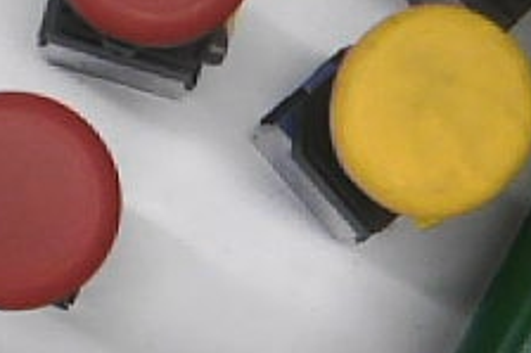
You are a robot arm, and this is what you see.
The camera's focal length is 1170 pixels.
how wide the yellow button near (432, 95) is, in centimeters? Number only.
3.8
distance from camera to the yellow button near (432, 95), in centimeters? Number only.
20.9
